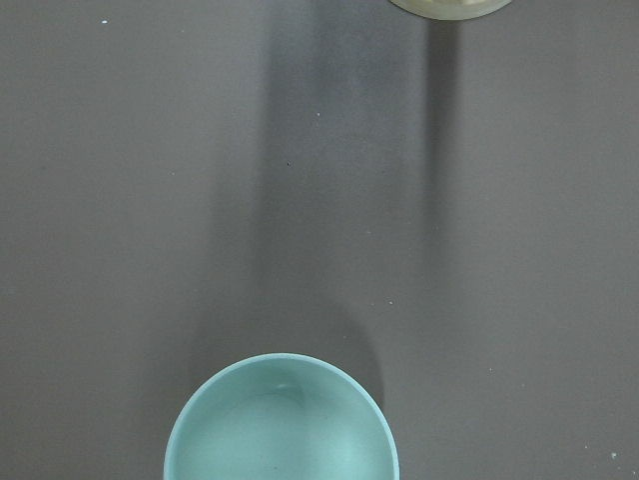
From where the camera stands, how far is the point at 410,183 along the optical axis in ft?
1.13

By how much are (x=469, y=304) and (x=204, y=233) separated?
20.0 cm

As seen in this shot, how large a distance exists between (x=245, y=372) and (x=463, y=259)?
17.3cm

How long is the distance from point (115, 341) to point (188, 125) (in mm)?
167

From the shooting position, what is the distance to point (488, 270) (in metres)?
0.34

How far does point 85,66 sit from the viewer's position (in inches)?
14.04

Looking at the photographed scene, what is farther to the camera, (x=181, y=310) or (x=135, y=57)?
(x=135, y=57)

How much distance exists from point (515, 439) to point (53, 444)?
0.32 m

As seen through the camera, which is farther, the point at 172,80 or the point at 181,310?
the point at 172,80

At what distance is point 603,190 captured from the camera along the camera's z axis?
0.34 metres

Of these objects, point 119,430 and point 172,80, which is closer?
point 119,430

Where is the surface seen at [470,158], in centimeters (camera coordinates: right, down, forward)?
(11.2, -6.0, 34.5)

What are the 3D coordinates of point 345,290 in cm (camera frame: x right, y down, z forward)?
(1.8, 3.8, 33.4)

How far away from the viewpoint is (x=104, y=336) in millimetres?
331

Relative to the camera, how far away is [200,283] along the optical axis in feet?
1.10

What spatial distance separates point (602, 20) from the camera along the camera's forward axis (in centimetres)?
35.7

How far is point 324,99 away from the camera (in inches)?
13.85

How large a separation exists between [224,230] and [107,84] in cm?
14.7

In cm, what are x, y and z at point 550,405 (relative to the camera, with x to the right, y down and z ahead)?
(16.1, 11.7, 32.3)

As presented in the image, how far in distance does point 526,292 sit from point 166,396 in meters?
0.27

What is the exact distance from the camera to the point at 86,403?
32.5cm
